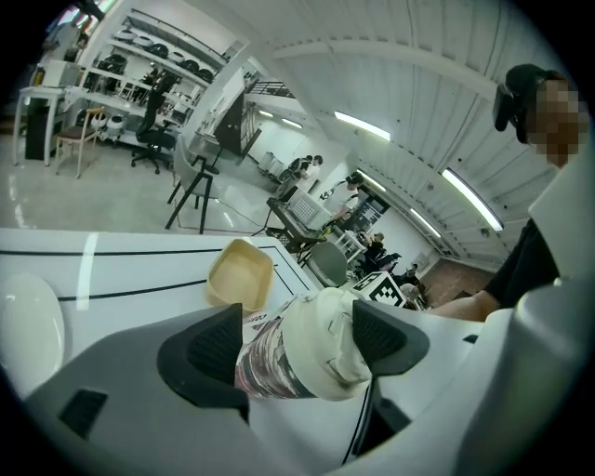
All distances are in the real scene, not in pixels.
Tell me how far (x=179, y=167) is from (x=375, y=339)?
1442 millimetres

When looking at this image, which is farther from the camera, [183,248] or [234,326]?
[183,248]

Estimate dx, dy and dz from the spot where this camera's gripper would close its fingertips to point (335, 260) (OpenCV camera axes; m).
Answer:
(0.332, 0.168, 1.147)

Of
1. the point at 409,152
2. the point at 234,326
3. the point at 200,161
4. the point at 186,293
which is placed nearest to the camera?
the point at 234,326

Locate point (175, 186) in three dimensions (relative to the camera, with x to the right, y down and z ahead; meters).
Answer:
(-1.841, -0.758, 1.626)

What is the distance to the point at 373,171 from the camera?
4568mm

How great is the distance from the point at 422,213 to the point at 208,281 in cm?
574.4

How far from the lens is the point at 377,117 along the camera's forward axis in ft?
6.897

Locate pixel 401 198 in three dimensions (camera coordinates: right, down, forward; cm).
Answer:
(363.4, -136.1, 420.2)

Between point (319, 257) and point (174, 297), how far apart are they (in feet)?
4.192

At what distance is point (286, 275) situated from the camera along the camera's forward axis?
436 mm

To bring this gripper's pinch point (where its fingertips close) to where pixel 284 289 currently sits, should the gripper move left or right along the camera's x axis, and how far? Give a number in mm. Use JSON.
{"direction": "left", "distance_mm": 48}

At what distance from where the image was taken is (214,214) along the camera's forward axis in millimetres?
1818

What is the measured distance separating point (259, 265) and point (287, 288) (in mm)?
109

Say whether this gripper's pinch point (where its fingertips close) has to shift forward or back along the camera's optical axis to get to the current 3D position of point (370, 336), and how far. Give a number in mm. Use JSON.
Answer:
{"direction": "back", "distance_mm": 42}

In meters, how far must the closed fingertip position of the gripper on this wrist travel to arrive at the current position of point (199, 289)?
0.222

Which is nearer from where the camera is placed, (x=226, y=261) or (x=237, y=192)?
(x=226, y=261)

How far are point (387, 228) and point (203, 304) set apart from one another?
6336mm

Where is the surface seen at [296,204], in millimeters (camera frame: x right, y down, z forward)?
(-26, -376, 1614)

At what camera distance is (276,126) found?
16.509 ft

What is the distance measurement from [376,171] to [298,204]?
4.583 metres

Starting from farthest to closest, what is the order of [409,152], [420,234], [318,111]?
1. [420,234]
2. [318,111]
3. [409,152]

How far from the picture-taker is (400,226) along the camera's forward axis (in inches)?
196.54

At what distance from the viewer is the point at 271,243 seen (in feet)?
1.721

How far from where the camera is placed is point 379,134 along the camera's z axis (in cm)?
198.5

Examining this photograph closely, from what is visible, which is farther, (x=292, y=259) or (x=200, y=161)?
(x=200, y=161)

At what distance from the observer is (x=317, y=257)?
4.578 feet
